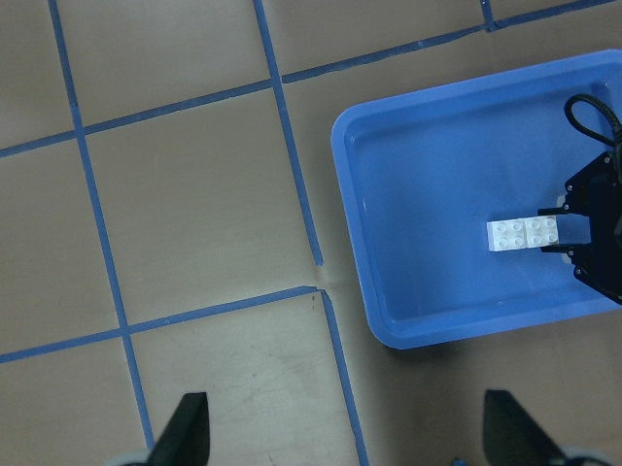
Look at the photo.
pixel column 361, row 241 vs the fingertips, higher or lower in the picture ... Higher.
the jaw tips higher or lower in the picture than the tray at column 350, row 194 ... Lower.
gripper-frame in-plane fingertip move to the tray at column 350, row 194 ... Right 1.1 inches, then up 2.6 inches.
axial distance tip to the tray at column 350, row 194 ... 13.0 inches.
